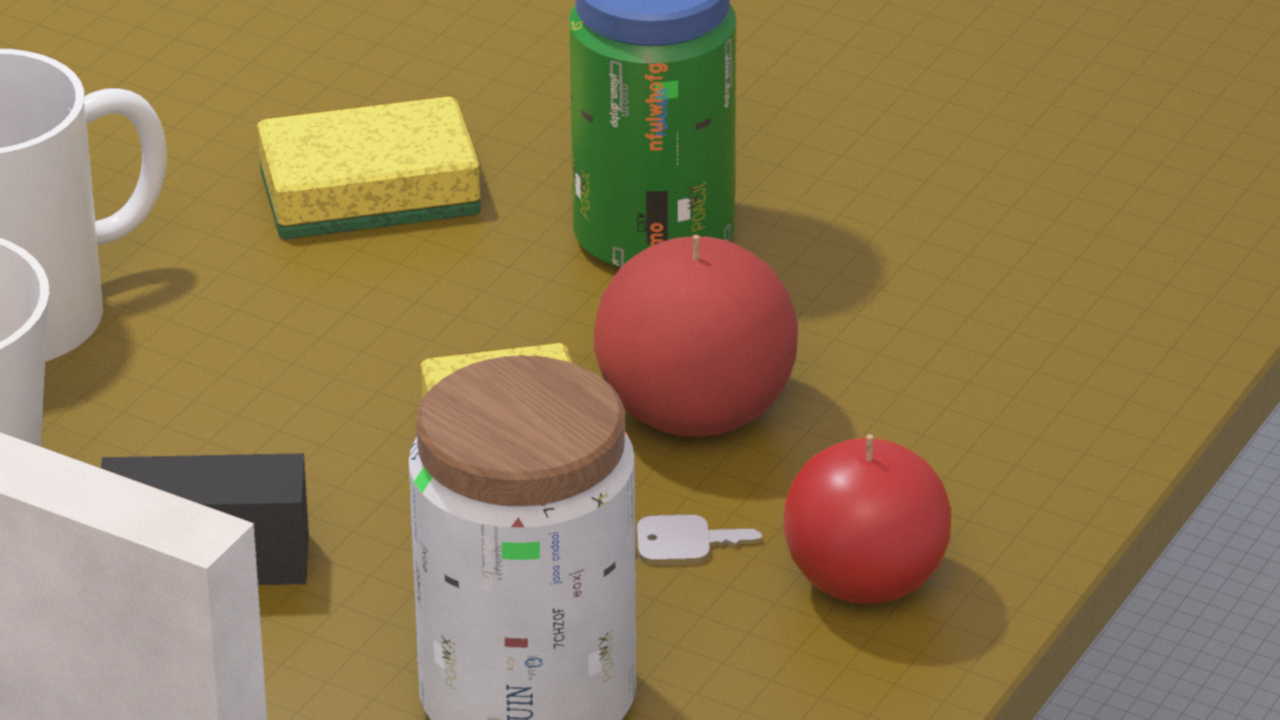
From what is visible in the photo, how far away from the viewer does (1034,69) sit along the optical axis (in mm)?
2034

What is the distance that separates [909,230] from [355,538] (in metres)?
0.302

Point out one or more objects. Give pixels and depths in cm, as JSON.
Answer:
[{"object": "jar", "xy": [524, 544], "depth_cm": 159.8}, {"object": "sponge", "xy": [368, 167], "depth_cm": 192.6}]

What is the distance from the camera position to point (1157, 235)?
1928mm

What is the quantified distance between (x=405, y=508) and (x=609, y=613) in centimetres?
17.0

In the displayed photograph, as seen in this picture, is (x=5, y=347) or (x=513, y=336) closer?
(x=5, y=347)

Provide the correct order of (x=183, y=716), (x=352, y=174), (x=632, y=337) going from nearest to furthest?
(x=183, y=716), (x=632, y=337), (x=352, y=174)

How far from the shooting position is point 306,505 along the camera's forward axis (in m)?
1.754

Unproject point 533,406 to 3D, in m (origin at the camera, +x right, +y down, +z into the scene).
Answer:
(-0.037, 0.016, 1.616)

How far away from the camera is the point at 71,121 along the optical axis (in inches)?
71.50

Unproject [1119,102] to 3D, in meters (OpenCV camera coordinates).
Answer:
(0.207, -0.111, 2.012)

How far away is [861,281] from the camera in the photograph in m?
1.903

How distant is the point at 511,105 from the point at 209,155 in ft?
0.438

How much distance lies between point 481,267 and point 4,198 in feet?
0.690

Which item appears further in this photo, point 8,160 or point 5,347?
point 8,160

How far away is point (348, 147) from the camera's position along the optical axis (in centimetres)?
193.9

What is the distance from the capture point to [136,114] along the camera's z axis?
186.5 centimetres

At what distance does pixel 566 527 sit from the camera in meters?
1.598
